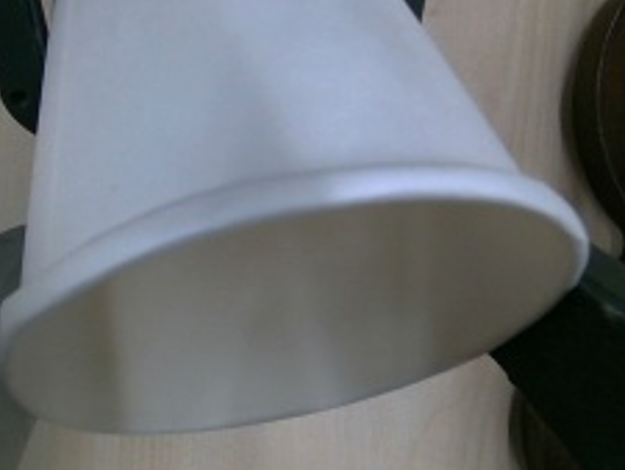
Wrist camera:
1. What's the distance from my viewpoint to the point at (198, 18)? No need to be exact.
In camera coordinates, the point at (198, 18) has a depth of 6 cm.
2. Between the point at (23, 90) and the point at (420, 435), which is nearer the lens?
Of the point at (420, 435) and the point at (23, 90), the one in front from the camera's view is the point at (23, 90).
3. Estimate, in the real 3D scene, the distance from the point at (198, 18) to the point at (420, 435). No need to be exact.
The distance separating the point at (198, 18) and the point at (420, 435) is roughly 17 cm.
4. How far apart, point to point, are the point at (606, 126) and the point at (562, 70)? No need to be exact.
The vector from the point at (606, 126) to the point at (562, 70) has a length of 2 cm.
